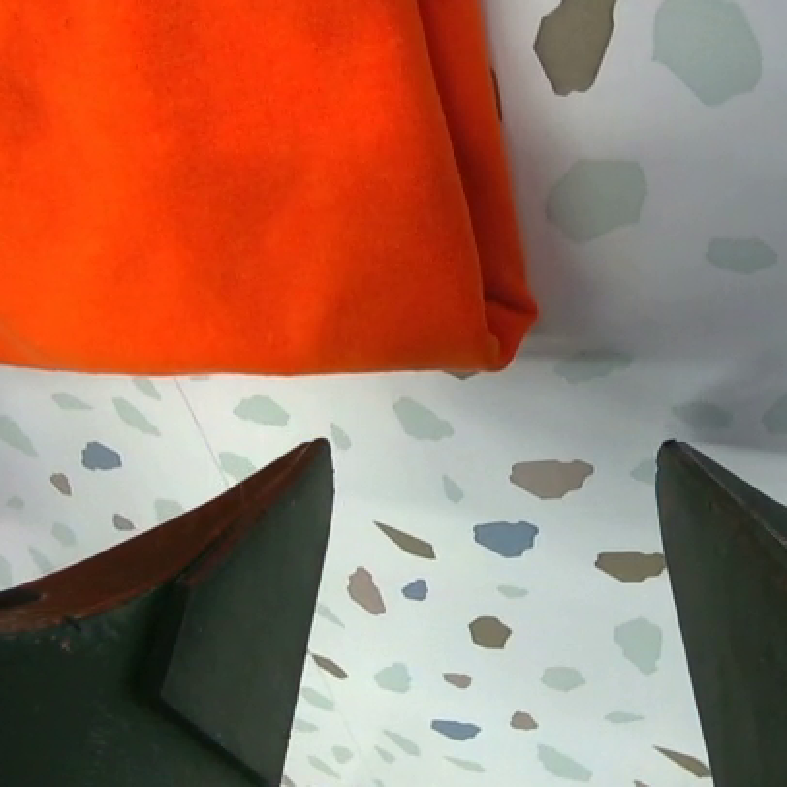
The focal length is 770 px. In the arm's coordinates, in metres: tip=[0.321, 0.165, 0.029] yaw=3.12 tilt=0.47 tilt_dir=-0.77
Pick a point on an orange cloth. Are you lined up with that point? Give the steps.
Orange cloth: pixel (185, 134)
Where the gripper would land: (527, 403)
Error right in the picture ≈ -0.050 m
Error up in the picture ≈ 0.061 m
Picture right, in the arm's axes = (cos(yaw), sin(yaw)) = (cos(3.12), sin(3.12)) = (-1.000, 0.022)
Picture up, in the arm's axes = (-sin(yaw), cos(yaw)) = (-0.022, -1.000)
Move = error right × picture right + error up × picture up = -0.050 × (-1.000, 0.022) + 0.061 × (-0.022, -1.000) = (0.049, -0.062) m
New position = tip + move = (0.321, 0.165) + (0.049, -0.062) = (0.370, 0.103) m
Distance to move = √(0.049² + (-0.062)²) = 0.079 m
Lined up (within 0.02 m)? 0.079 ≥ 0.02, so no
